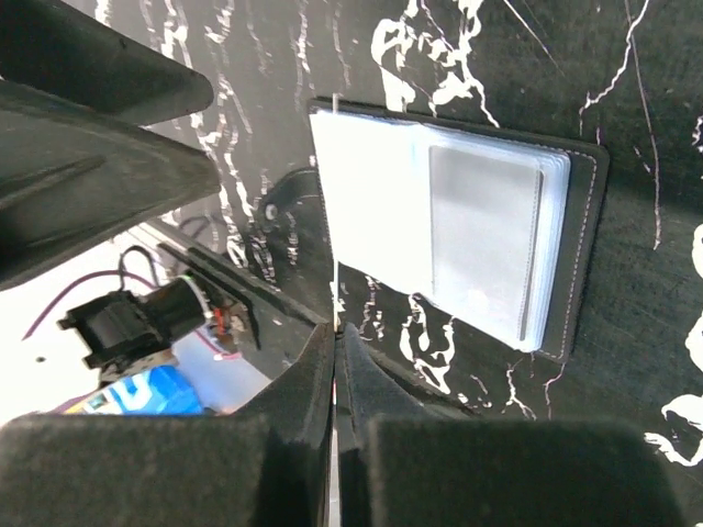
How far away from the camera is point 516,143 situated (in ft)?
0.601

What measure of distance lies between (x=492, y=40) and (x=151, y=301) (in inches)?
17.24

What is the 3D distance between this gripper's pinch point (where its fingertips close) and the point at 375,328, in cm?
18.3

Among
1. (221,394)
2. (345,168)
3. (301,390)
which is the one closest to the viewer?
(301,390)

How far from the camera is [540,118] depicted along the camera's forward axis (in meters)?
0.178

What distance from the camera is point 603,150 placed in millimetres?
166

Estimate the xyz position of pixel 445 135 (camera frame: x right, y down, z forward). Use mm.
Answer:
(39, -54, 202)

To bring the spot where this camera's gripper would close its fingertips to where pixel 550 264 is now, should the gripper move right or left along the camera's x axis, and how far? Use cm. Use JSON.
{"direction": "right", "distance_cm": 8.6}

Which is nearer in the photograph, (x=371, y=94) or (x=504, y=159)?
(x=504, y=159)

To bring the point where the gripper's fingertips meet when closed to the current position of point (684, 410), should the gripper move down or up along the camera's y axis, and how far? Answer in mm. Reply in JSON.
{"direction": "down", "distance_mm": 39}

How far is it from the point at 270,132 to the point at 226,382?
1.553ft

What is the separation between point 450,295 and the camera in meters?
0.242

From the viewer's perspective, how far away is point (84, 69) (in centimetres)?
18.8

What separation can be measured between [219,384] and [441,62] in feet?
2.080

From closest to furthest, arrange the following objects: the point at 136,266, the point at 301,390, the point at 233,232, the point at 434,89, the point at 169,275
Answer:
the point at 301,390 → the point at 434,89 → the point at 233,232 → the point at 169,275 → the point at 136,266

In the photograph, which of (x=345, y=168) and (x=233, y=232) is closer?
(x=345, y=168)

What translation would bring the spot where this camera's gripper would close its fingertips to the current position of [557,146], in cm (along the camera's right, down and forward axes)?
(8.0, -6.3, 2.7)

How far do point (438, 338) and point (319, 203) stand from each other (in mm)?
112

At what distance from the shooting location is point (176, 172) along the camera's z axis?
0.144 meters

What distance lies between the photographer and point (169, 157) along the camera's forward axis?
0.141 m

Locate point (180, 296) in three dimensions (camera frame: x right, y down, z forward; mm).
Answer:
(-186, 37, 514)

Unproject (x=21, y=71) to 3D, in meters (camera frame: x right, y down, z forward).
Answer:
(-0.129, -0.075, 0.183)

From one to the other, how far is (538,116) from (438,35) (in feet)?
0.171

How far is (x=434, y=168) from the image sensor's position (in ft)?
0.695

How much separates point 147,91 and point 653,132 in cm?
19.2

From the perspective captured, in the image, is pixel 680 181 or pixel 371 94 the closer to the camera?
pixel 680 181

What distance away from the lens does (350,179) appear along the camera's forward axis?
10.21 inches
